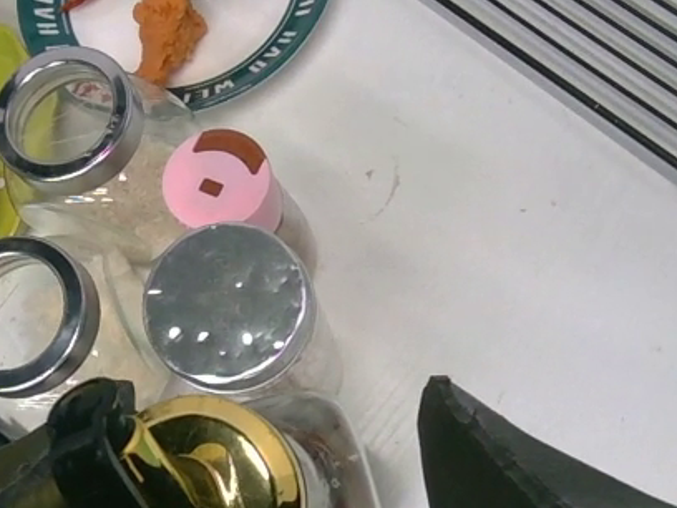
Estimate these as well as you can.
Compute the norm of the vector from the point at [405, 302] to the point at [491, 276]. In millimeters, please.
Best guess: 48 mm.
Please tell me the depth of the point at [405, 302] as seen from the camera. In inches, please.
I'd say 15.2 in.
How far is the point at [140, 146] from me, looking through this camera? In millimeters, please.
Close to 324 mm.
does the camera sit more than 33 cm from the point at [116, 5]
Yes
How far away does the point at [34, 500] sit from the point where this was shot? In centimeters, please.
8.6 cm from the camera.
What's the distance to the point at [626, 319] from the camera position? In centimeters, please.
It's 37.6 cm away.
